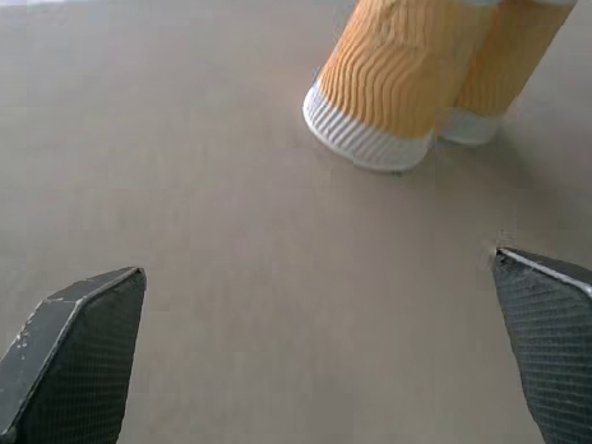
Depth-wise, of point 232,373 and point 51,63, the nearer is point 232,373.
For point 165,190 versus point 88,52, closer to the camera is point 165,190.
The distance from the camera to point 54,27 is 27.4 cm.
The real-world distance between point 232,373 and point 88,52 is approximately 19.4 cm.
From the lens, point 369,42 is about 23.7 cm away.
